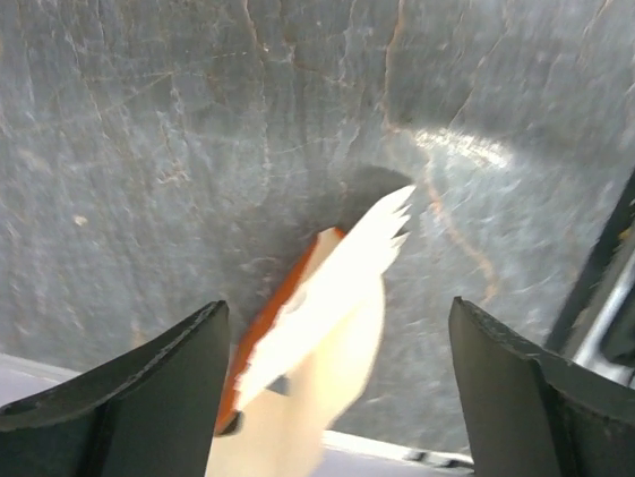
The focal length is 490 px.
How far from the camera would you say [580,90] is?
0.994 feet

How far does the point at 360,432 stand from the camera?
438 mm

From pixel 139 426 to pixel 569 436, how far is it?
0.228ft

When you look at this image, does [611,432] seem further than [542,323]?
No

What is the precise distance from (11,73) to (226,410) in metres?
0.267

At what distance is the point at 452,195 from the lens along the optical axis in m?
0.340

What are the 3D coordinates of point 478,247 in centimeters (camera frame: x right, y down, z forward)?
(11.8, 0.7, 35.3)

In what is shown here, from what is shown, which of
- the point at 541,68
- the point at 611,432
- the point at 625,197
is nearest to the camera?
the point at 611,432

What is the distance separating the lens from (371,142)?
13.07 inches

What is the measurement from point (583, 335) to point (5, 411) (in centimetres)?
40.0

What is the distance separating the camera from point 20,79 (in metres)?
0.342

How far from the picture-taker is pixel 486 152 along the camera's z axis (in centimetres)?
32.6

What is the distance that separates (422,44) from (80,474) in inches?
11.77

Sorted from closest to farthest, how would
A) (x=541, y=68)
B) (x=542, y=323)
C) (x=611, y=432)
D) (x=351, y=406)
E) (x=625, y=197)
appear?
1. (x=611, y=432)
2. (x=541, y=68)
3. (x=625, y=197)
4. (x=542, y=323)
5. (x=351, y=406)

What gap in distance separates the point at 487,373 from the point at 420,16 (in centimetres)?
25.3

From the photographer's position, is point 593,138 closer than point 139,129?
Yes

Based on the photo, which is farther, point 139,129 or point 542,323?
point 542,323

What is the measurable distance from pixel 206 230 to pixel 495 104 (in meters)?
0.222

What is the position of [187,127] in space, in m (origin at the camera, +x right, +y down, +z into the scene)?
(-0.089, -0.076, 0.343)

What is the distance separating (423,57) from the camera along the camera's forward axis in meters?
0.307

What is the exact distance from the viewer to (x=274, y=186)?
35.3 cm

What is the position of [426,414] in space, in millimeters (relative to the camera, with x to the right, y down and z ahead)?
(96, 155, 421)

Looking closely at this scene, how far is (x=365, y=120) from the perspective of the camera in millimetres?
327
